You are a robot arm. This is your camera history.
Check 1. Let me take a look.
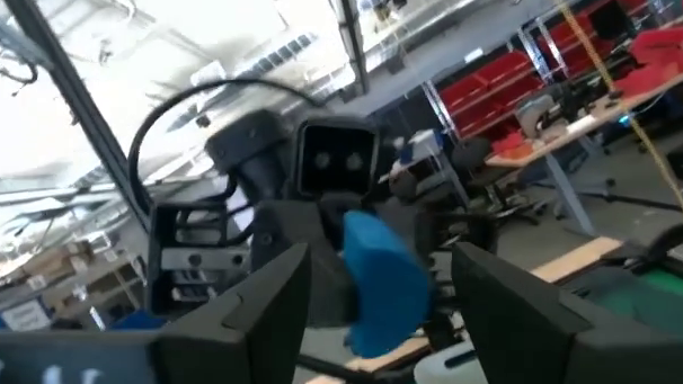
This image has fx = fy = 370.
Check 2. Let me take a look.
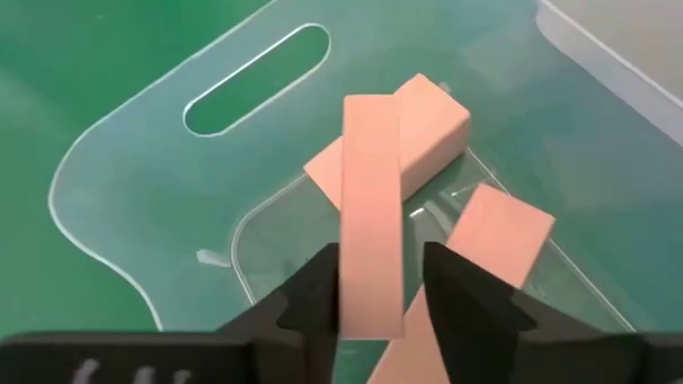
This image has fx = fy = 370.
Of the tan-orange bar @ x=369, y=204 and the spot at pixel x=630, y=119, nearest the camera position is the tan-orange bar @ x=369, y=204.
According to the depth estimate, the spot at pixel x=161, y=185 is 19.1 cm from the camera.
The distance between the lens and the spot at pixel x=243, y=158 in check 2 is 18.5 cm.
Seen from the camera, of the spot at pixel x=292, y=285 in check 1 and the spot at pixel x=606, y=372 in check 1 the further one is the spot at pixel x=292, y=285 in check 1.
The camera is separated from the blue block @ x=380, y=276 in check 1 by 10.9 cm.
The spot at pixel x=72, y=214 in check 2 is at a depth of 19.9 cm.
